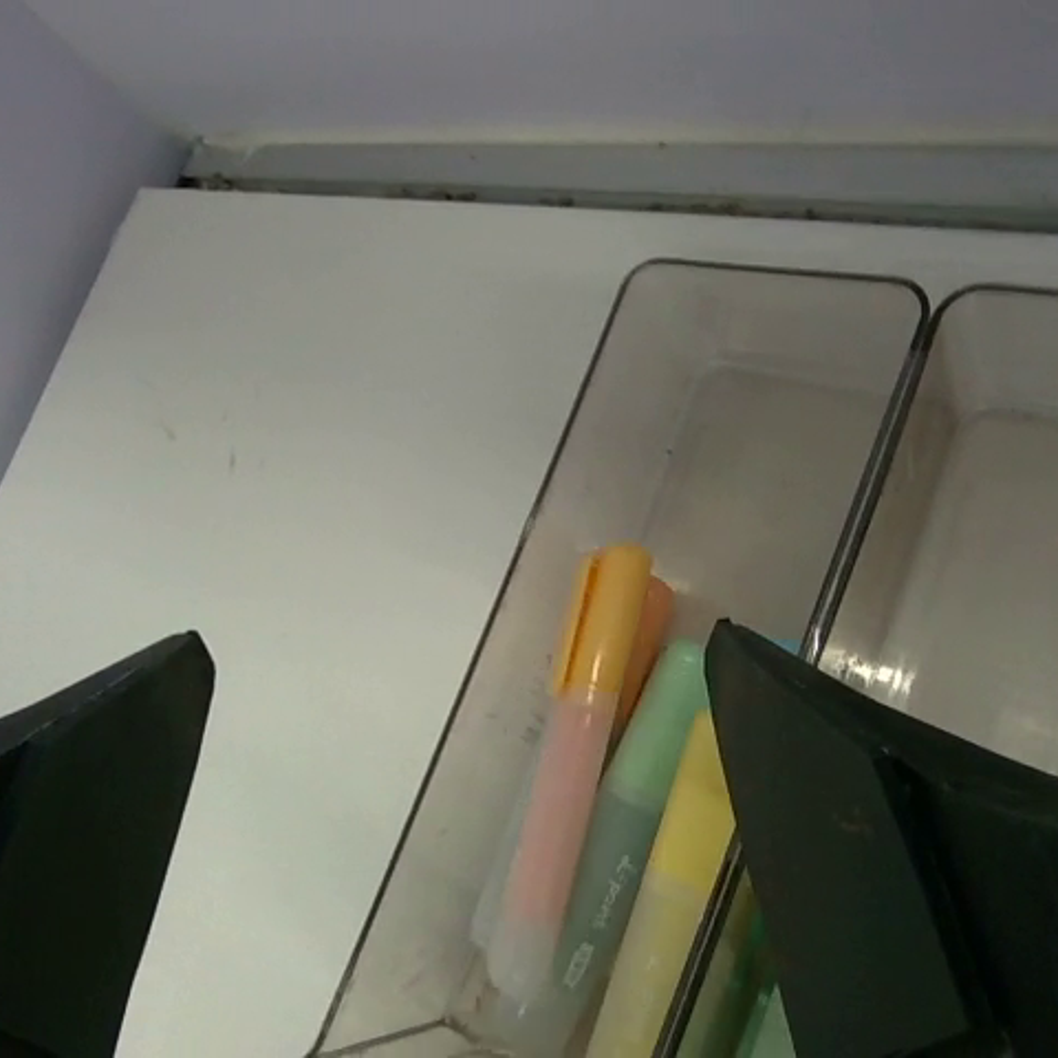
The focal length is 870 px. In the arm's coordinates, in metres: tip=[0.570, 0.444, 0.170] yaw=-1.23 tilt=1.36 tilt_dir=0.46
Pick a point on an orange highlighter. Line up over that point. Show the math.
Orange highlighter: at (587, 677)
Where the gripper would land: (651, 748)
Gap right in the image ≈ -0.017 m
Gap up in the image ≈ 0.022 m
Image right, in the arm's axes = (cos(yaw), sin(yaw)) = (cos(-1.23), sin(-1.23)) = (0.334, -0.942)
Image up, in the arm's axes = (-sin(yaw), cos(yaw)) = (0.942, 0.334)
Move = gap right * image right + gap up * image up = -0.017 * (0.334, -0.942) + 0.022 * (0.942, 0.334) = (0.015, 0.023) m
Goal = tip + move = (0.570, 0.444) + (0.015, 0.023) = (0.585, 0.467) m
Distance to move = sqrt(0.015^2 + 0.023^2) = 0.027 m
Lined up before the move (within 0.02 m)? 0.027 >= 0.02, so no
